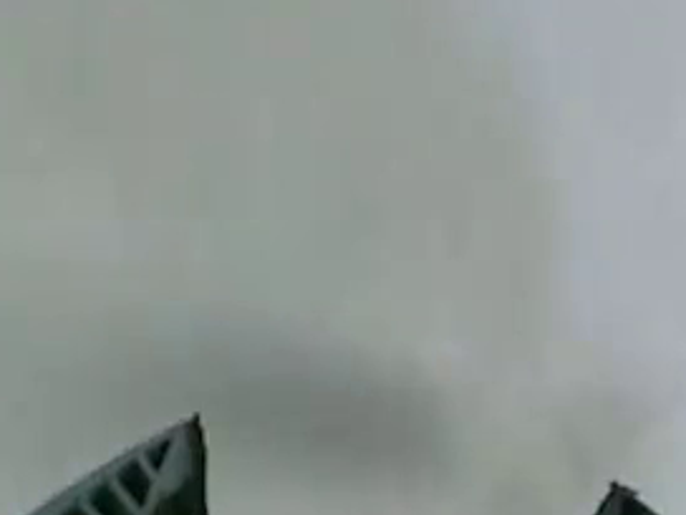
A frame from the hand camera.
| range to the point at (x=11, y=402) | 14.7 centimetres |
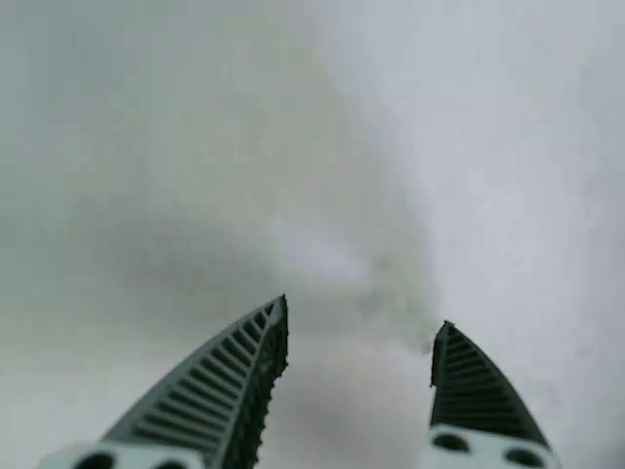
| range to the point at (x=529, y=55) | 9.9 centimetres |
